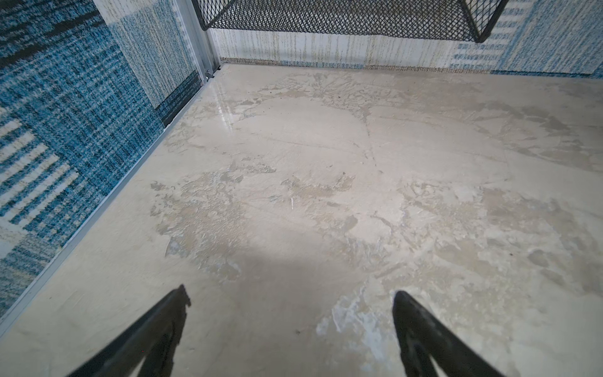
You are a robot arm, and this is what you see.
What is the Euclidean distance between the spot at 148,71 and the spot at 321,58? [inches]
11.0 inches

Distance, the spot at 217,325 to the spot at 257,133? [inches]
7.8 inches

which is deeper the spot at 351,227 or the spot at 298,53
the spot at 298,53

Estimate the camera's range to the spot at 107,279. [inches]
6.7 inches

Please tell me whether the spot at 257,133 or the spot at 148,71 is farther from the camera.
the spot at 148,71

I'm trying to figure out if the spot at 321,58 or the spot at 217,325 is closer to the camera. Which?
the spot at 217,325

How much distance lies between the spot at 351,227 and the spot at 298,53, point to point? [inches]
11.9 inches

